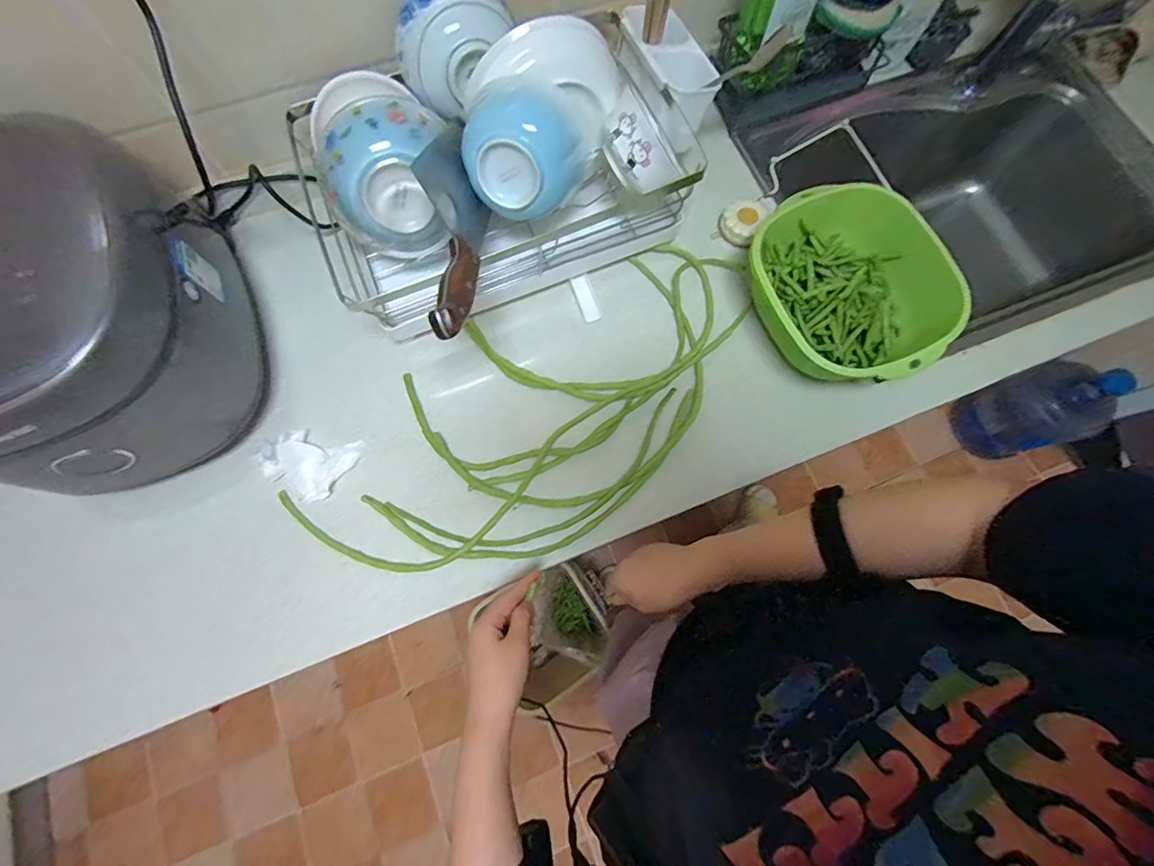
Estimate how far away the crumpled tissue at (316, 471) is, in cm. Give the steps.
Opposite edges: (254, 457), (361, 457)
Real span ≈ 12.3 cm
Apparent span = 361 − 254 = 107 px
Focal length ≈ 490 px
Distance = focal length × real span ÷ apparent span = 490 × 12.3 ÷ 107 = 56.3 cm
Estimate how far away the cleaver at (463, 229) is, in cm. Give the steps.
Opposite edges: (441, 133), (462, 328)
Real span ≈ 18.3 cm
Apparent span = √((462 − 441)² + (328 − 133)²) = 196 px
Distance = focal length × real span ÷ apparent span = 490 × 18.3 ÷ 196 = 45.8 cm
